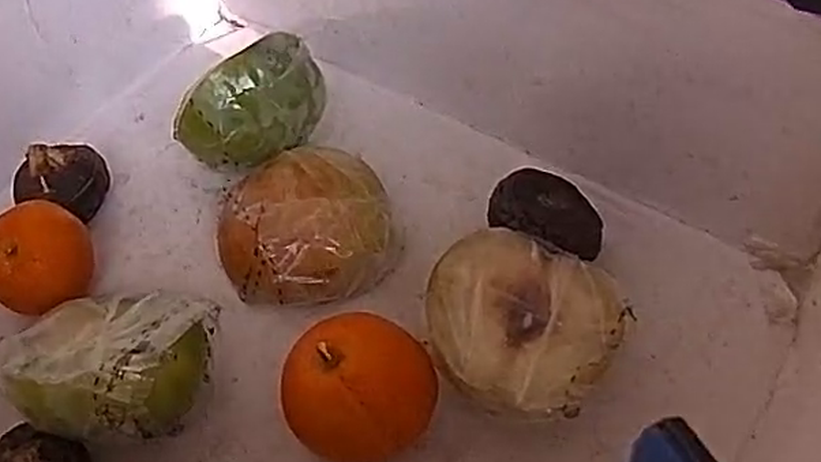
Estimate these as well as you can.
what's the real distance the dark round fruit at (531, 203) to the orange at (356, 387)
90 millimetres
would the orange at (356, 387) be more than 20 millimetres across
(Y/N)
Y
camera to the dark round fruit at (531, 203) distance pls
268 millimetres
